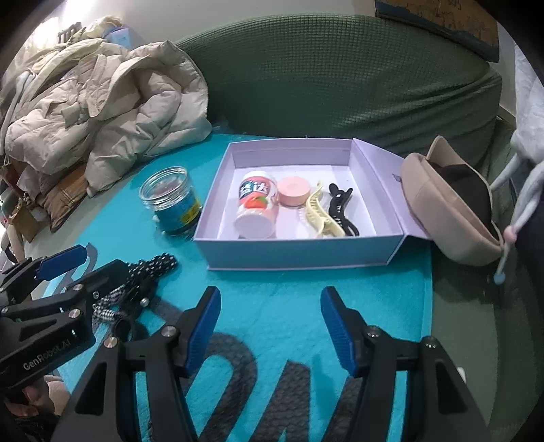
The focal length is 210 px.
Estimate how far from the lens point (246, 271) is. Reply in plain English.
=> Depth: 0.245 m.
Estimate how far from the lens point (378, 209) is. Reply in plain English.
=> Depth: 0.249 m.
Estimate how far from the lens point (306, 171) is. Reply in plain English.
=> Depth: 0.357 m.
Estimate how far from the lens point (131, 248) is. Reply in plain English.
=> Depth: 0.286 m.
